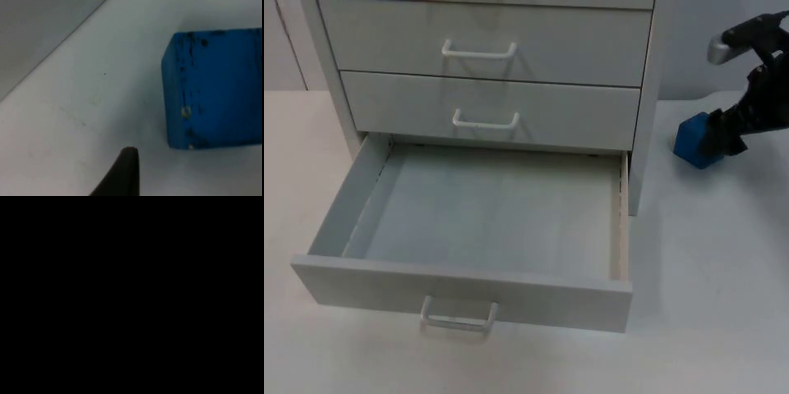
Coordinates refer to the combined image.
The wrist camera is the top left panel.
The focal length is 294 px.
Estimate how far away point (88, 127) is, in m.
0.160
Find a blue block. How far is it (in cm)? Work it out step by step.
Pixel: (229, 87)
Edge pixels: (225, 29), (234, 145)
Size in the image = √((234 - 225)² + (145 - 29)²) = 116 px
Real size ≈ 4.6 cm
Distance from the camera = focal length · real size / size in the image = 294 · 4.6 / 116 = 11.7 cm
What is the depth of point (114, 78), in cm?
16.8
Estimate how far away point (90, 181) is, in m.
0.154
